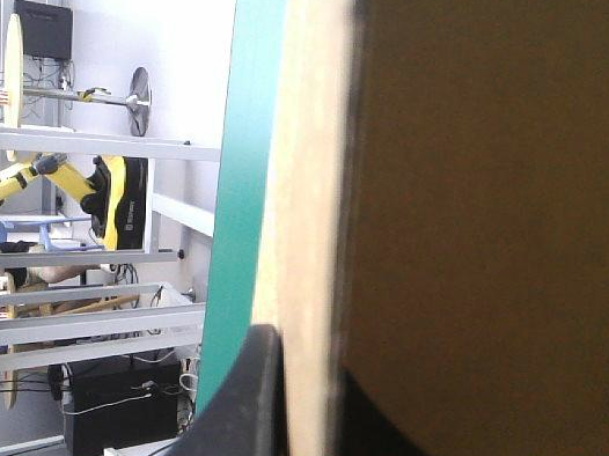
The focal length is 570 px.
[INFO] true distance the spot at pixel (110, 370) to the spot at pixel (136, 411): 8.2 in
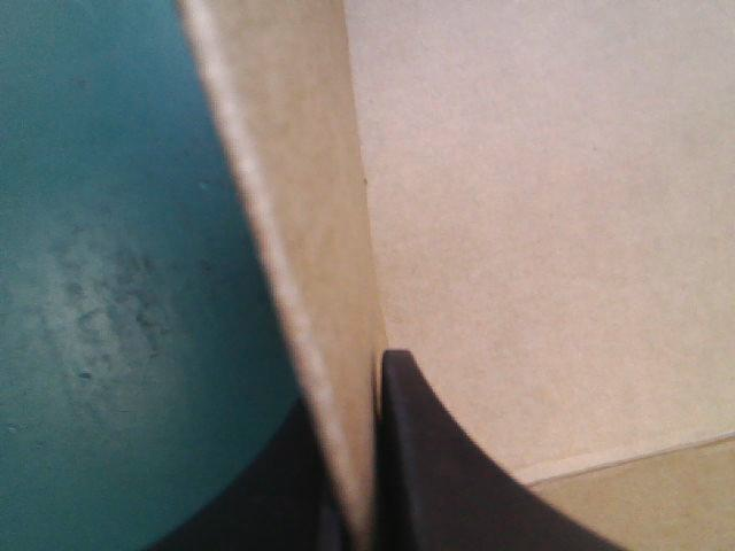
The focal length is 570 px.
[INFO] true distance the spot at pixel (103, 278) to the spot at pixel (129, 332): 0.7 in
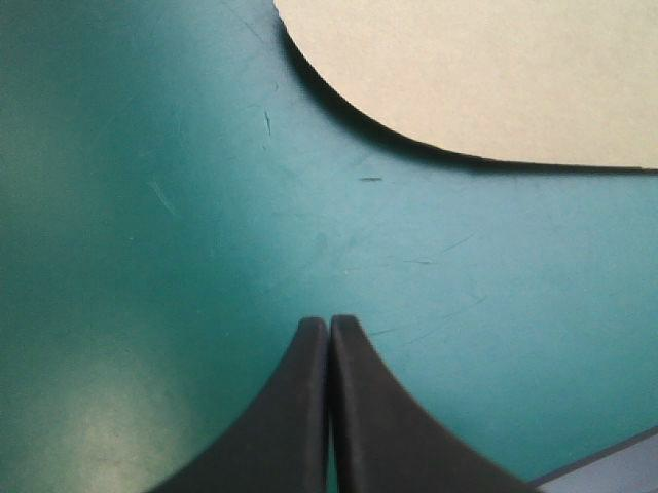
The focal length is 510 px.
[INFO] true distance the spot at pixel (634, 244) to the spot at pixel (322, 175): 5.3 in
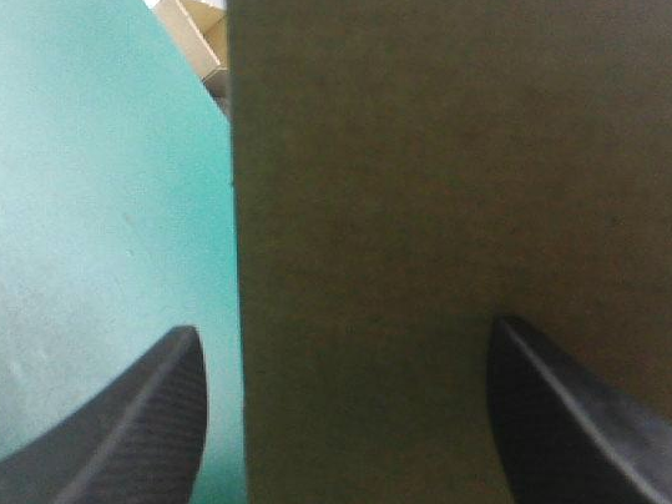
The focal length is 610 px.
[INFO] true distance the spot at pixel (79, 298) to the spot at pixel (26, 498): 14.7 in
